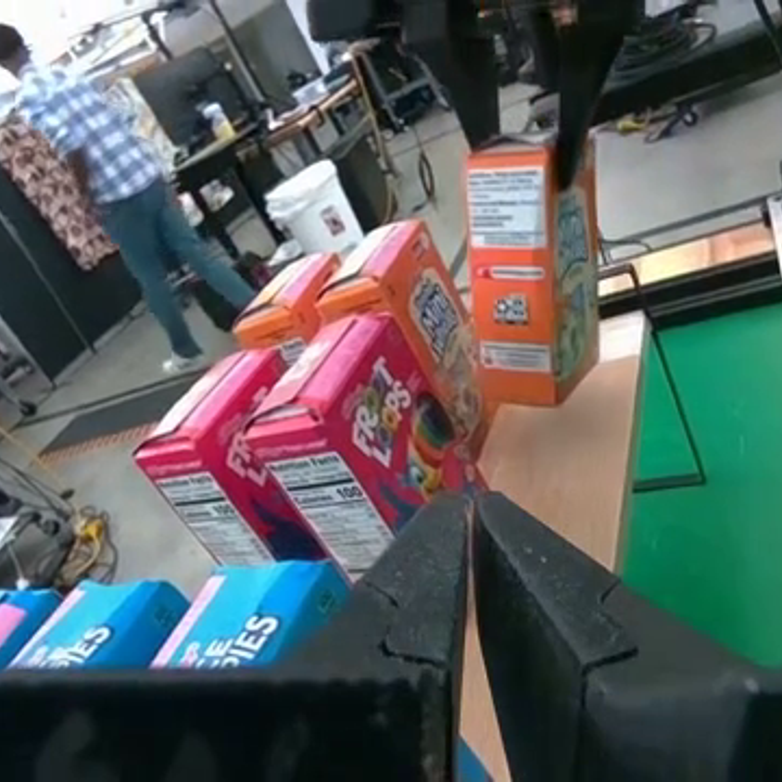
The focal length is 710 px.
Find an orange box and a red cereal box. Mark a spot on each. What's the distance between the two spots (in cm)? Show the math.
Orange box: at (535, 242), depth ≈ 31.2 cm
Red cereal box: at (216, 485), depth ≈ 29.4 cm
Gap in the image plane ≈ 17.3 cm
Depth gap = 31.2 - 29.4 = 1.8 cm
Distance = √(gap in the image plane² + depth gap²) = √(17.3² + 1.8²) = 17.4 cm
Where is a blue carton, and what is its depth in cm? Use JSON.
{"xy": [109, 626], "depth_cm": 19.4}
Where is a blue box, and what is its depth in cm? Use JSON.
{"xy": [259, 609], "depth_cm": 16.9}
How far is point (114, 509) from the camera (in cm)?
309.3
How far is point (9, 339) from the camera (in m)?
4.886
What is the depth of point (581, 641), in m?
0.062
